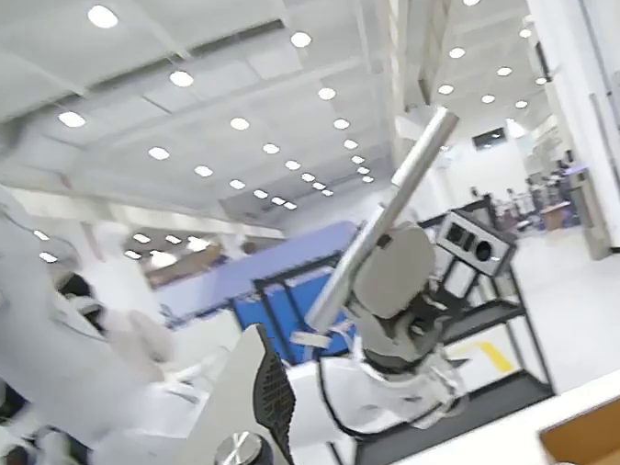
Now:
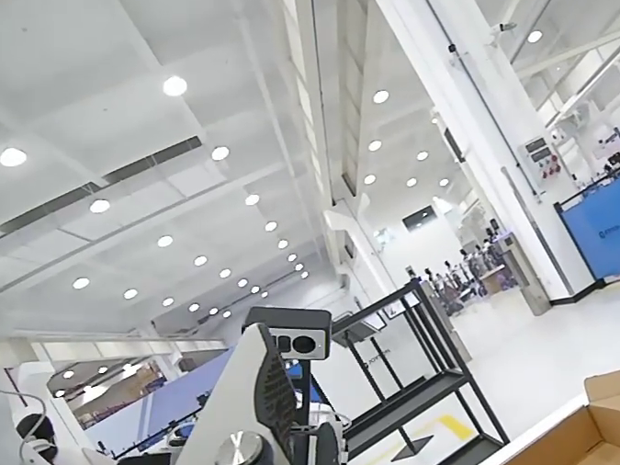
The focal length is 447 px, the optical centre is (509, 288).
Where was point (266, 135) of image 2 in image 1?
[349, 26]
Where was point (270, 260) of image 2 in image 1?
[336, 159]
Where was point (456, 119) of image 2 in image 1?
[551, 31]
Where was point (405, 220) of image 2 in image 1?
[475, 138]
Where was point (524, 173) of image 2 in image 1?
[613, 103]
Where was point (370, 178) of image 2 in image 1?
[446, 88]
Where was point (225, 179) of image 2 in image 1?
[303, 68]
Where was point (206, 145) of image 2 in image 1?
[288, 29]
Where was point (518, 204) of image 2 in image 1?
[600, 138]
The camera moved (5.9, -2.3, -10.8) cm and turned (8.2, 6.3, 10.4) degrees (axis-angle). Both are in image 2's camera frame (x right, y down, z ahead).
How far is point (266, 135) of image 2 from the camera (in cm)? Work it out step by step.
In image 1: (349, 26)
Lens distortion: small
Corrected for the turn = (349, 26) rotated by (-8.2, -6.3, -10.4) degrees = (265, 131)
Disparity in y = 131 - 135 = -4 px, too small to triangulate
Estimated depth: about 480.2 cm
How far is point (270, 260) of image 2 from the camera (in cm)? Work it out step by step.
In image 1: (336, 159)
Lens distortion: small
Corrected for the turn = (336, 159) rotated by (-8.2, -6.3, -10.4) degrees = (267, 259)
Disparity in x = 267 - 270 = -3 px, too small to triangulate
Estimated depth: about 595.4 cm
